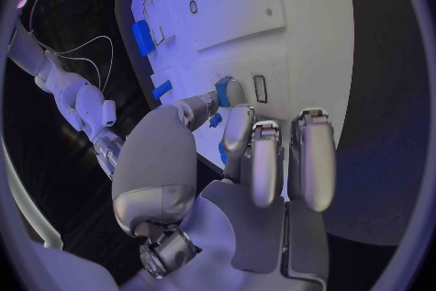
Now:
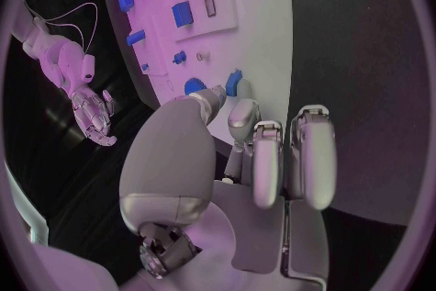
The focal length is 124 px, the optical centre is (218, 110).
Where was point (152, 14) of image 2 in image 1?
[180, 67]
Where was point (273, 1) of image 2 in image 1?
[326, 104]
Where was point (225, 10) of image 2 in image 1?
[277, 102]
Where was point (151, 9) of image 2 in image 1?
[179, 62]
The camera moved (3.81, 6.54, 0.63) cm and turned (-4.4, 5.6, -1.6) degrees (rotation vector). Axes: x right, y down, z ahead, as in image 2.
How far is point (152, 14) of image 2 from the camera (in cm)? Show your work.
Same point in image 1: (180, 67)
Lens distortion: too large to triangulate
Depth by eye ≈ 18.1 cm
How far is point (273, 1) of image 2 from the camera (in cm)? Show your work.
Same point in image 1: (326, 104)
Lens distortion: too large to triangulate
Depth by eye ≈ 8.3 cm
